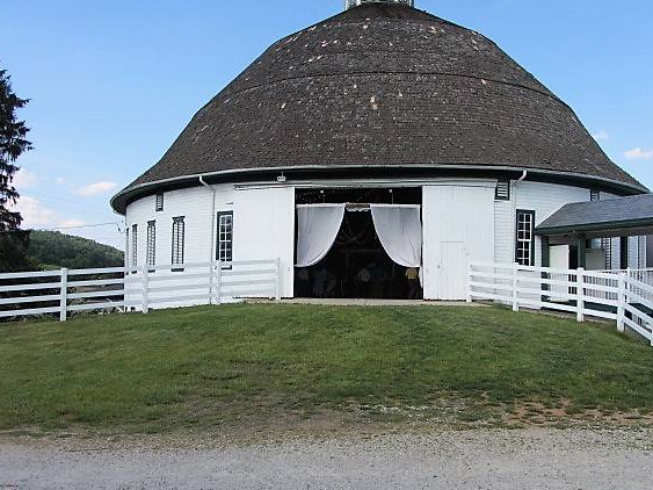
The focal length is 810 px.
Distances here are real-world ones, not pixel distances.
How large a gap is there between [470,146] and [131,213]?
492 inches

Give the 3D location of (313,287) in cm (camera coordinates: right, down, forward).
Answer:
(-41, 136, 2597)

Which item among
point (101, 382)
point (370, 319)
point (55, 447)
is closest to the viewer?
point (55, 447)

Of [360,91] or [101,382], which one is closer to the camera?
[101,382]

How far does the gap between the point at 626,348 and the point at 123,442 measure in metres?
9.30

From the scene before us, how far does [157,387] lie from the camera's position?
36.1 feet

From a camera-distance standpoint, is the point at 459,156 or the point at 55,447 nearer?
the point at 55,447

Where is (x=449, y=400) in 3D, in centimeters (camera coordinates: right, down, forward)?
(159, 200, 1046)

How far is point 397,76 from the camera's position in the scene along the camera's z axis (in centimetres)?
2395

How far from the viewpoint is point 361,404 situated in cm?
1019

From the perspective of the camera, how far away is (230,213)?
74.3 feet

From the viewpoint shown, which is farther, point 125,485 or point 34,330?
point 34,330

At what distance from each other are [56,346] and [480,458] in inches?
371

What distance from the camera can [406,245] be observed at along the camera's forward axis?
21.8 metres

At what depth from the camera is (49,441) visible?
871 cm

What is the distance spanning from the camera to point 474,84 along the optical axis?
957 inches

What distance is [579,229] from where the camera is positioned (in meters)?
20.8

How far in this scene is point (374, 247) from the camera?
87.7 ft

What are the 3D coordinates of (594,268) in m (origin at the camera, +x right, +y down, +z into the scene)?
(7.84, 0.70, 23.70)

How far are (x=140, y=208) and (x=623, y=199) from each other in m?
15.0

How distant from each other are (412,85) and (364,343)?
40.2 ft

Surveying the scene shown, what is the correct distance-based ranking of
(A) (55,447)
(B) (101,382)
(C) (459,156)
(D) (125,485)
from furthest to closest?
(C) (459,156) > (B) (101,382) > (A) (55,447) > (D) (125,485)

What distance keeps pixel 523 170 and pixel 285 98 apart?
7465 millimetres
